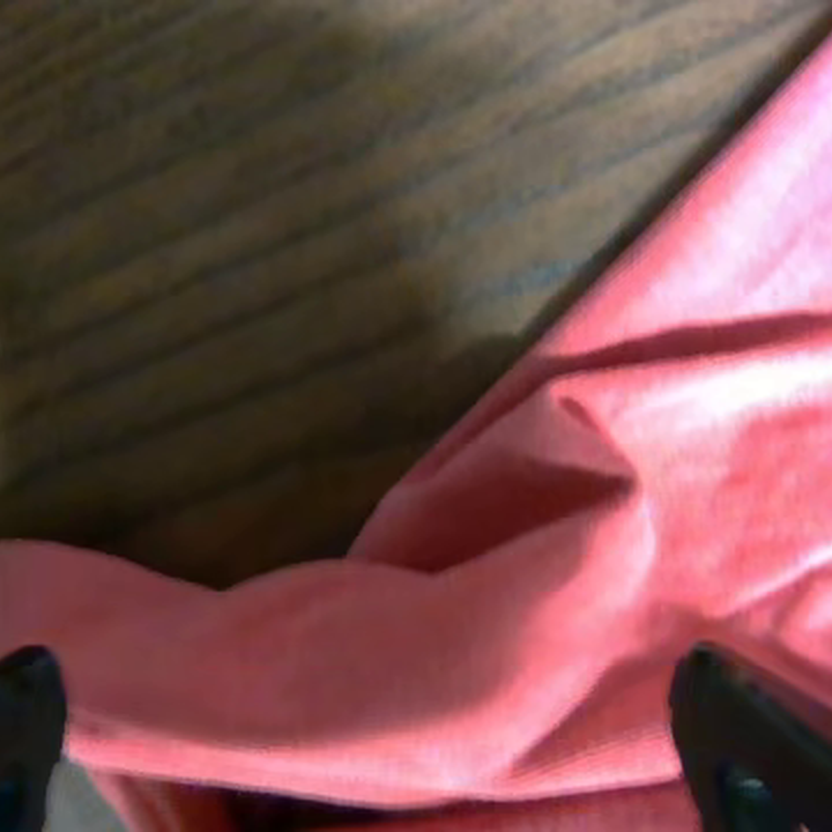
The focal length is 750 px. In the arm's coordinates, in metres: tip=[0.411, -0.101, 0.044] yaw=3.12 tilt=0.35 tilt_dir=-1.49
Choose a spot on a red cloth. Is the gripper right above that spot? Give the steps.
Red cloth: pixel (773, 470)
Spot straight below the gripper: (371, 608)
Error right in the image: about 0.075 m
Error up in the image: about 0.020 m
Image right, in the arm's axes = (cos(yaw), sin(yaw)) = (cos(3.12), sin(3.12)) = (-1.000, 0.022)
Image up, in the arm's axes = (-sin(yaw), cos(yaw)) = (-0.022, -1.000)
Move = error right * image right + error up * image up = 0.075 * (-1.000, 0.022) + 0.020 * (-0.022, -1.000) = (-0.075, -0.018) m
Target = tip + move = (0.411, -0.101) + (-0.075, -0.018) = (0.336, -0.119) m
Distance to move = sqrt((-0.075)^2 + (-0.018)^2) = 0.077 m
Lined up (within 0.02 m)? 0.077 >= 0.02, so no
